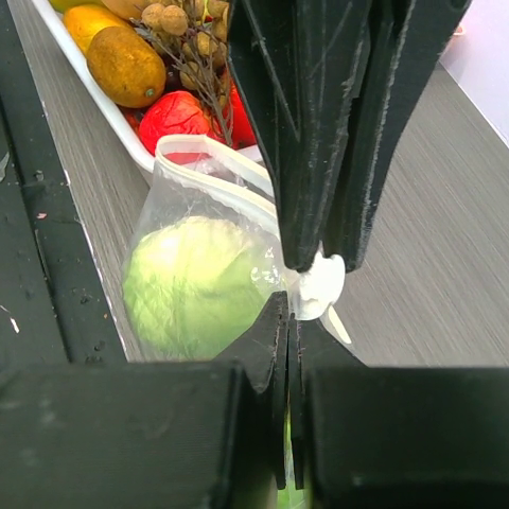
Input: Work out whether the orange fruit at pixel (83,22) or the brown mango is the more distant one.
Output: The orange fruit.
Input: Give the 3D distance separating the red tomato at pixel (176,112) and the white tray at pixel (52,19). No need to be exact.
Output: 170 mm.
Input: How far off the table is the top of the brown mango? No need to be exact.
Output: 156 mm.
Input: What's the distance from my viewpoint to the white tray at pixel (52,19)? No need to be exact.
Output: 380 mm.
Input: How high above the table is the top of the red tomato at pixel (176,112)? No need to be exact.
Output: 136 mm.
